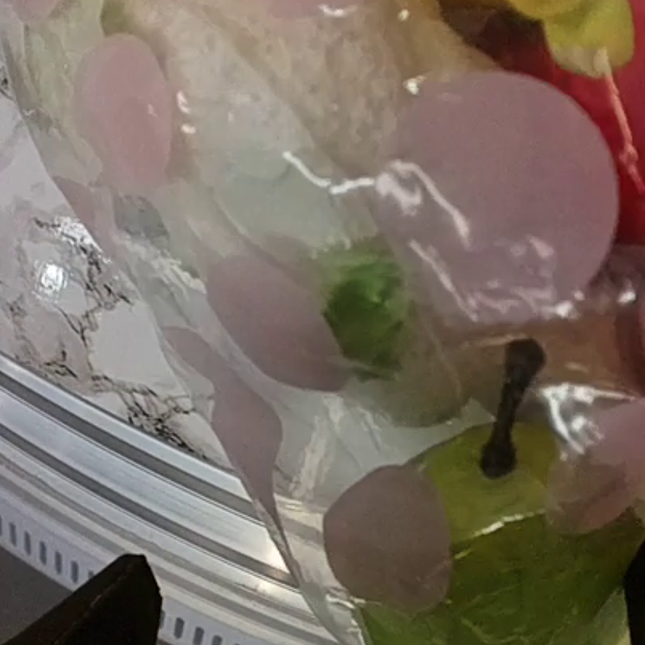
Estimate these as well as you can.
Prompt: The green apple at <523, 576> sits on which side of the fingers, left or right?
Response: Right

